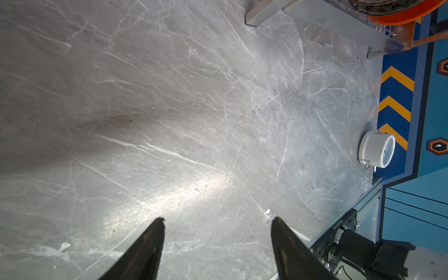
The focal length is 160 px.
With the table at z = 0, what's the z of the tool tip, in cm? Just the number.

9.2

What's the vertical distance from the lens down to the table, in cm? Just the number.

16.8

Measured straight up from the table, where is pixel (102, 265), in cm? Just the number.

0.0

